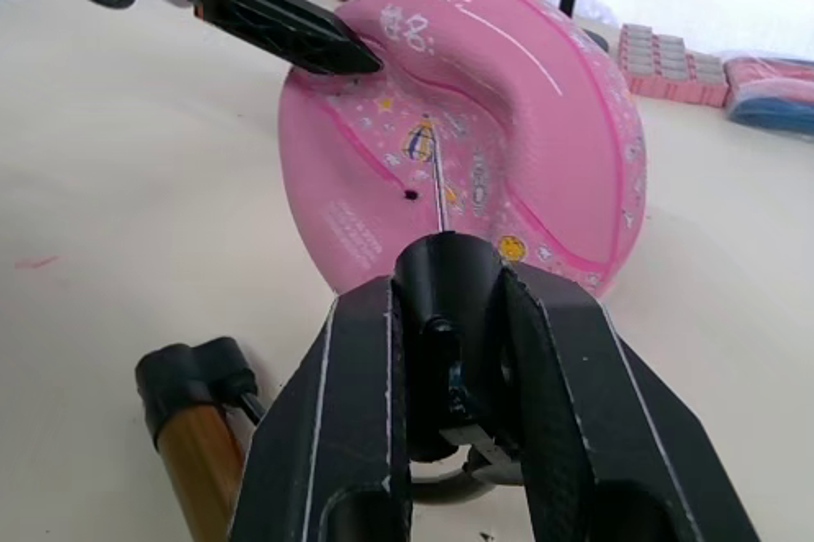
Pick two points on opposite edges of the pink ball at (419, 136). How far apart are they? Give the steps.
Physical size ≈ 16.1 cm
Edges: (280, 136), (642, 136)
Size in pixels = 642 - 280 = 362 px
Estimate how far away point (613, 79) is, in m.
0.24
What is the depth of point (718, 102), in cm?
57.3
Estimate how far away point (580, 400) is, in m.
0.06
